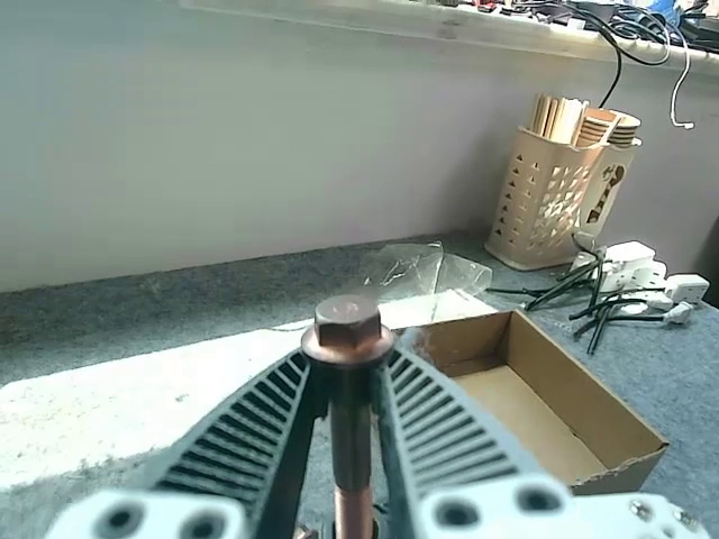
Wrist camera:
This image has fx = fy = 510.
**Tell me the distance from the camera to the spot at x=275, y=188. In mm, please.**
518 mm

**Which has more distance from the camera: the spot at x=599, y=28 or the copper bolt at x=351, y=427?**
the spot at x=599, y=28

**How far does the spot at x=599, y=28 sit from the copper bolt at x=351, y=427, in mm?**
680 mm

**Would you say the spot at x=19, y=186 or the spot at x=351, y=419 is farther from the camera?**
the spot at x=19, y=186

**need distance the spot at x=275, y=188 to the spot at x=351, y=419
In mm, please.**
428 mm

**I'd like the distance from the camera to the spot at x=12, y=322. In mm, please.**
401 mm

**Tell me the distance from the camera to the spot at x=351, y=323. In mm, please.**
103 mm

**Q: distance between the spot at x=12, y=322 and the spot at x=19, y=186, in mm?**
108 mm

